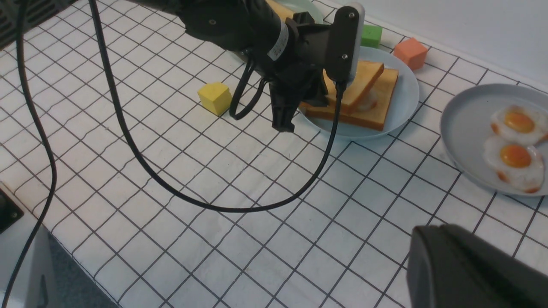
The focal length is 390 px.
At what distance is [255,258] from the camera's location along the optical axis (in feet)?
1.579

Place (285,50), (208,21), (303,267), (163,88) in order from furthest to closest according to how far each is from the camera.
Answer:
(163,88), (303,267), (285,50), (208,21)

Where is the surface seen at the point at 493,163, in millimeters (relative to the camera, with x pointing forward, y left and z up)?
(517, -279, -4)

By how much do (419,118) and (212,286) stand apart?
1.236 ft

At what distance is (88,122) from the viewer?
64.0 centimetres

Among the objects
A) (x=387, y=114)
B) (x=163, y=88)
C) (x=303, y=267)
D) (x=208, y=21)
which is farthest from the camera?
(x=163, y=88)

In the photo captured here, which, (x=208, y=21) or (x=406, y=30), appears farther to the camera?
(x=406, y=30)

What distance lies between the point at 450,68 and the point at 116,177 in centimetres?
54.8

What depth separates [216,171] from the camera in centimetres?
56.1

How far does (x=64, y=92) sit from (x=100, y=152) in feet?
0.554

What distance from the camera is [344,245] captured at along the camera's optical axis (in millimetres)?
480

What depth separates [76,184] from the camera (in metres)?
0.572

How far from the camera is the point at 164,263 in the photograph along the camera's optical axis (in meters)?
0.489

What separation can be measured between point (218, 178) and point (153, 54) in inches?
12.37

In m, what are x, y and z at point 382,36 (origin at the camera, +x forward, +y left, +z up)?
(0.690, -0.176, 0.222)

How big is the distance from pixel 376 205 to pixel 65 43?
66.4 cm

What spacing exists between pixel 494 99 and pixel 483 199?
0.578 ft

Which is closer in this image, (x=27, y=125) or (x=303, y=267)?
(x=303, y=267)

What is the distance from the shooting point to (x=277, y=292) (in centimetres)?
45.5

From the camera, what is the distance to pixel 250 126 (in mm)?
604

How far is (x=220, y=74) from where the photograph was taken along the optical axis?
0.675 m

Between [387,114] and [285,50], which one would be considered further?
[387,114]

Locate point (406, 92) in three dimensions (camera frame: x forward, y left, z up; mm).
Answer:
(601, -191, 107)
